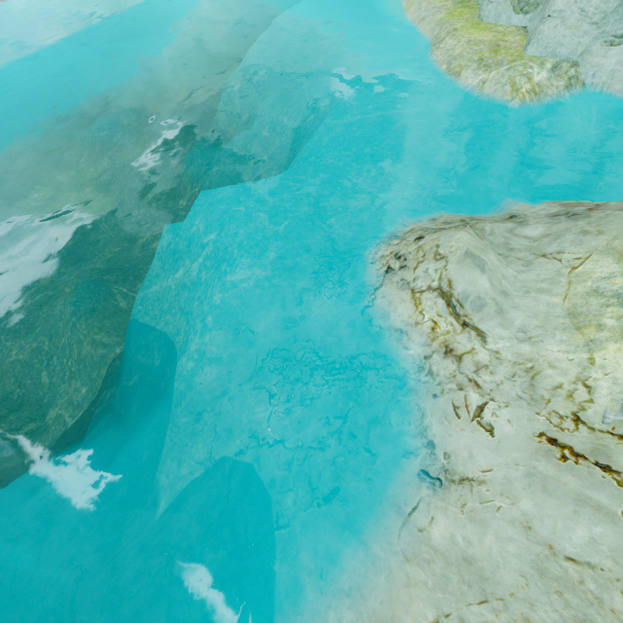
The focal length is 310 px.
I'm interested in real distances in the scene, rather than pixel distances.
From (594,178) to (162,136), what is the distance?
815 inches

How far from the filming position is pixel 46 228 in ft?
60.6

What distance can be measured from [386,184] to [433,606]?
7.44 m

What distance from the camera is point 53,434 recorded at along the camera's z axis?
10.8m

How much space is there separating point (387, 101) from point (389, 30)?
6.62 meters

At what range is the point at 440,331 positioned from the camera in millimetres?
4684

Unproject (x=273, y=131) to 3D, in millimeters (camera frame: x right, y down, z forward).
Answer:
(-1691, -7896, 13695)

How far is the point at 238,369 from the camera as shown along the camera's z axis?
591 centimetres

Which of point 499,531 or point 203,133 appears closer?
point 499,531

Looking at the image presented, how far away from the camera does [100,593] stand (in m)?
4.41

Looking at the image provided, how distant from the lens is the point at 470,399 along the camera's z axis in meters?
4.14

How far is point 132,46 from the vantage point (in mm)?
21000

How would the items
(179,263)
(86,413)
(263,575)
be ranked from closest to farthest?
1. (263,575)
2. (179,263)
3. (86,413)

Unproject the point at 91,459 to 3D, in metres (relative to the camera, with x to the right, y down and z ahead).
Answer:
(-4.39, 2.97, 6.23)

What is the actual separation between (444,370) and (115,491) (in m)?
5.79

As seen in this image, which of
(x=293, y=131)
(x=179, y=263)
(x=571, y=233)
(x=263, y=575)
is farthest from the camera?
(x=293, y=131)

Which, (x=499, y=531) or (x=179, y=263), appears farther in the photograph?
(x=179, y=263)

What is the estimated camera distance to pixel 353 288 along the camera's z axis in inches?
227

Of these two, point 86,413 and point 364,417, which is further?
point 86,413

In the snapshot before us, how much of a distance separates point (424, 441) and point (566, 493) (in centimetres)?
147

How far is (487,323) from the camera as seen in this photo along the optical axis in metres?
4.52

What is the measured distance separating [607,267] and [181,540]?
22.9 ft

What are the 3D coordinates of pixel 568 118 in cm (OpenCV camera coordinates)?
(666, -502, 809)
